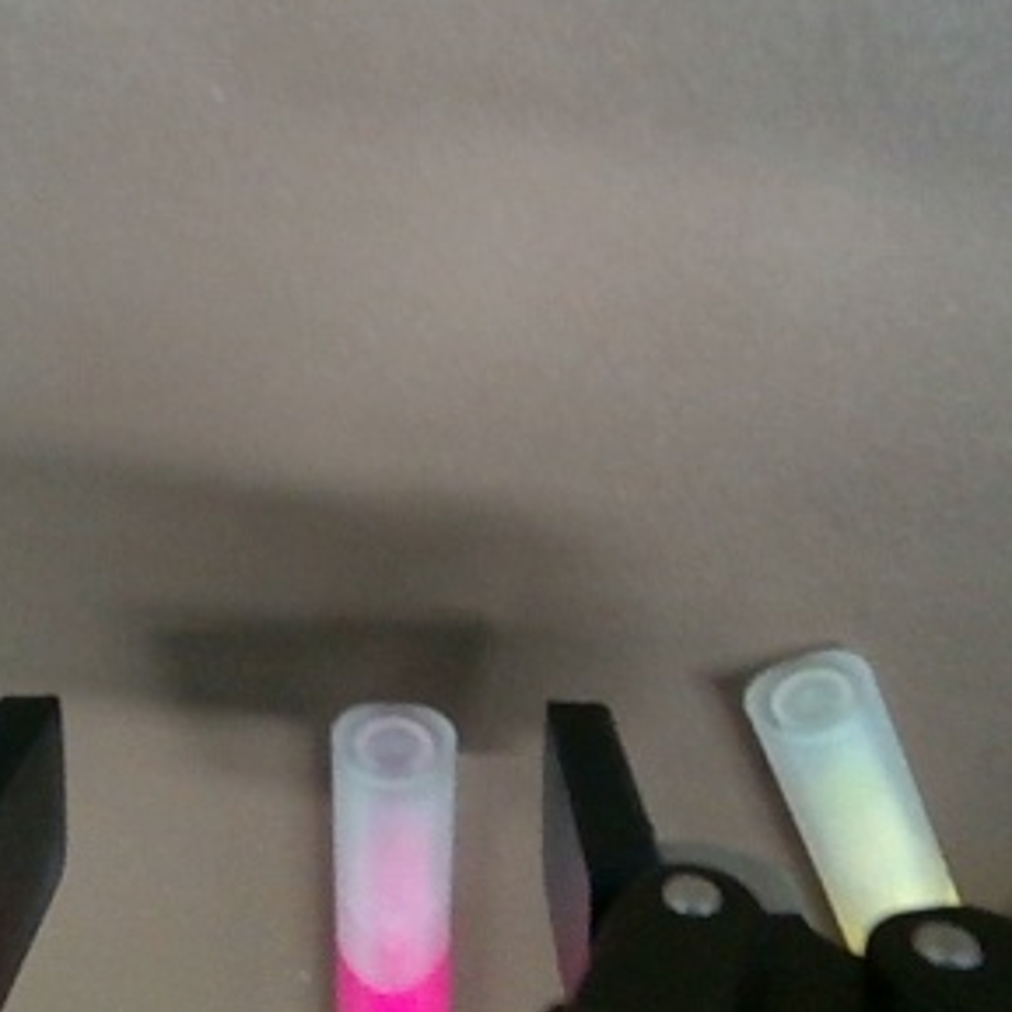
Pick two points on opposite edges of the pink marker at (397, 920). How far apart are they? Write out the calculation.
True span ≈ 1.5 cm
Endpoints: (334, 920), (449, 920)
Span in the image = 449 − 334 = 115 px
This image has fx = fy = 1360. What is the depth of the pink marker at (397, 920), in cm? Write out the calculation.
Depth = focal length × true span ÷ span in the image = 1360 × 1.5 ÷ 115 = 17.7 cm
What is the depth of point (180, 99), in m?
0.144
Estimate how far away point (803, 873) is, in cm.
18.2
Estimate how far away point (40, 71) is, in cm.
14.3
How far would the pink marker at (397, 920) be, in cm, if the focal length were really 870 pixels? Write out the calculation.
Depth = focal length × true span ÷ span in the image = 870 × 1.5 ÷ 115 = 11.3 cm
